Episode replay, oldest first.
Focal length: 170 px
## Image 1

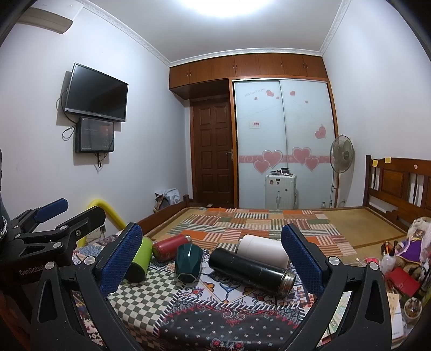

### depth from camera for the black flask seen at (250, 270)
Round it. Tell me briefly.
Close to 0.3 m.

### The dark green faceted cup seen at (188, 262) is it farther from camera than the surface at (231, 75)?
no

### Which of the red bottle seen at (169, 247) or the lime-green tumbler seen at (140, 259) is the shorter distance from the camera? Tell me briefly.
The lime-green tumbler is closer.

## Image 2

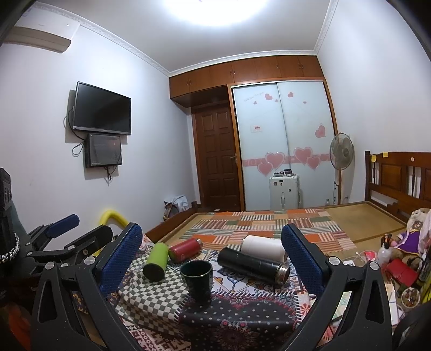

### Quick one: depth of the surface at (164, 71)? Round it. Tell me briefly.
Maybe 2.3 m.

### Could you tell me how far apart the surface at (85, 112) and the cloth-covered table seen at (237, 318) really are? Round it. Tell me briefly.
roughly 1.5 m

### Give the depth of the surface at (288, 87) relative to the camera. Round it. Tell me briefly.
Somewhere near 2.0 m.

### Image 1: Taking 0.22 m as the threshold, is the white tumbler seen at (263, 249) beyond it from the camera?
yes

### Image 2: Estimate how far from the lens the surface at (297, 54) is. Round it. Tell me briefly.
About 1.8 m from the camera.

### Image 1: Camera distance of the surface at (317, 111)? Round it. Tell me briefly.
The surface at (317, 111) sits about 1.9 m away.

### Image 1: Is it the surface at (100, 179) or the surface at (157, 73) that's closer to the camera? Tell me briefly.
The surface at (100, 179), by the look of it.

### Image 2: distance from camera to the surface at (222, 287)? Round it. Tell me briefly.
Looks like 0.4 m.

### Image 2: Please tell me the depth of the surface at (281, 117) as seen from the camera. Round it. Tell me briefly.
That's 2.1 m.

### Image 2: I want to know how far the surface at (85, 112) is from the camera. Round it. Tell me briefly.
Its depth is about 1.0 m.

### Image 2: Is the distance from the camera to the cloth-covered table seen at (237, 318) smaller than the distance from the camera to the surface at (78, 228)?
yes

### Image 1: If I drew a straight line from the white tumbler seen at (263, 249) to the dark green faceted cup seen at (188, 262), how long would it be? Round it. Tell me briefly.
Around 0.2 m.

